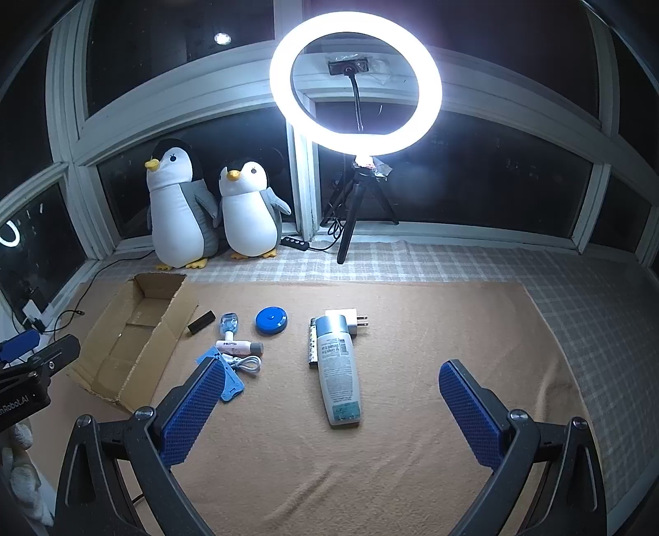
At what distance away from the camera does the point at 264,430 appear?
266 millimetres

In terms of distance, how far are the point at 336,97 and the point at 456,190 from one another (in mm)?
353

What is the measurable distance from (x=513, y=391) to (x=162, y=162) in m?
0.747

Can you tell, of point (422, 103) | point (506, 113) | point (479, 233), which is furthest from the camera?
point (479, 233)

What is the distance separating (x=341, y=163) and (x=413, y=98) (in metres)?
0.215

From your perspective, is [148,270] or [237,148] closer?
[237,148]

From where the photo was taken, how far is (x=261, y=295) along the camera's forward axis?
1.469 ft

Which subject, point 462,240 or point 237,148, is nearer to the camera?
point 237,148

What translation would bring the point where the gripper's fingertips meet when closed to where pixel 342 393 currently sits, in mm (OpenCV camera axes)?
(13, 88, 151)

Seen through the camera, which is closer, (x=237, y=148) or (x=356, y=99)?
(x=356, y=99)

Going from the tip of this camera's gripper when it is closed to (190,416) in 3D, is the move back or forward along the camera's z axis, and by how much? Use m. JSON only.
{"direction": "back", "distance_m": 0.055}

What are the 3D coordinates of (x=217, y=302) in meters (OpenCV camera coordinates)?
(-0.209, 0.029, 0.438)

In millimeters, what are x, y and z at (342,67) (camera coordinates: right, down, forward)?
(21, -365, 308)

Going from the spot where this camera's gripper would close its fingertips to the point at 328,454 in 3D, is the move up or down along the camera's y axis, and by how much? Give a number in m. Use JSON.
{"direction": "down", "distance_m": 0.153}

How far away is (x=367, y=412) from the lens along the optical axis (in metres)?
0.282

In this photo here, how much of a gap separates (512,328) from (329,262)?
14.91 inches

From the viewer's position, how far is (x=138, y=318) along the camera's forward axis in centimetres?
39.8

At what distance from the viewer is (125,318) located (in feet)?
1.272

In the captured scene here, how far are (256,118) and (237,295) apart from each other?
38.0 centimetres

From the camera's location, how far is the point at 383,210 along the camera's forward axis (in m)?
0.594

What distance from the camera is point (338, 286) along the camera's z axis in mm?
460

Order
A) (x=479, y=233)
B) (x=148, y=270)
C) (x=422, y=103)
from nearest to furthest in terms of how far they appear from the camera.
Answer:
(x=422, y=103), (x=148, y=270), (x=479, y=233)

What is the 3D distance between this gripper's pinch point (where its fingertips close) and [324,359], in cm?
18.6

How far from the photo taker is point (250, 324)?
1.307 feet

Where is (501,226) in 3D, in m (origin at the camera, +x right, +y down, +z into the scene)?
(0.478, -0.167, 0.581)

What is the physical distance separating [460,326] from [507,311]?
0.388ft

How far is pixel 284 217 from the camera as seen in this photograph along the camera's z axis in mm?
618
